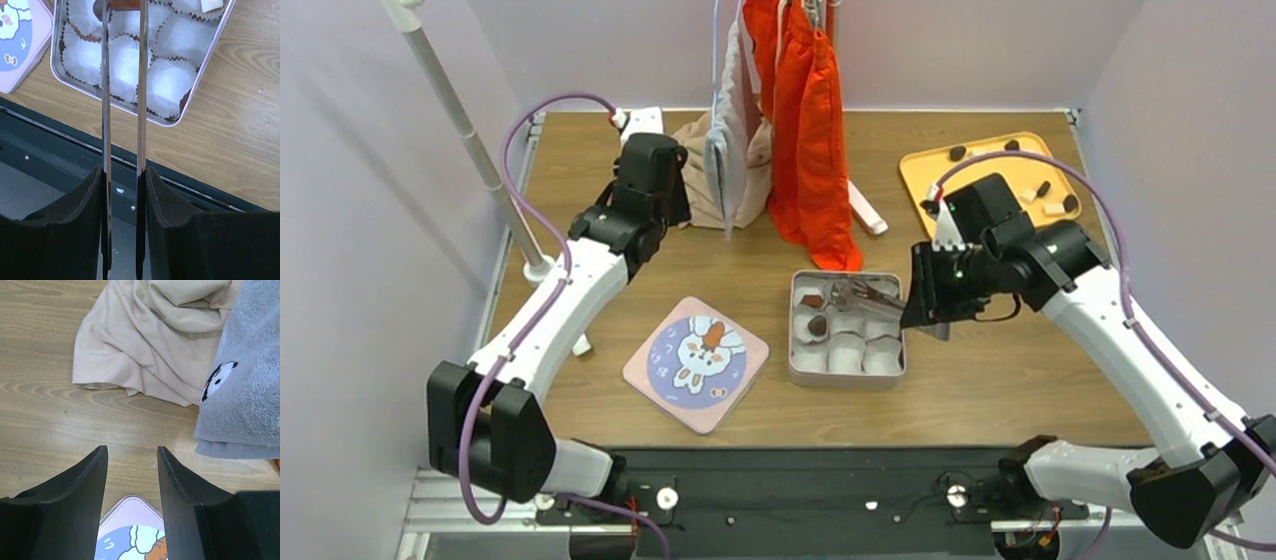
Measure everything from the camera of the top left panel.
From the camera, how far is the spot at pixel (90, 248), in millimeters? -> 86 mm.
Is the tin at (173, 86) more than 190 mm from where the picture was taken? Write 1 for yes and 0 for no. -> 1
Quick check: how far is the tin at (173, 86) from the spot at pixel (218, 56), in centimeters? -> ~6.4 cm
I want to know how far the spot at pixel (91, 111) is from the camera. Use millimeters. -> It's roughly 371 mm from the lens.
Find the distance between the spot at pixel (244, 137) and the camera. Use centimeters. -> About 30.8 cm from the camera.
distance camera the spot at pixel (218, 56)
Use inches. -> It's about 10.9 in away.
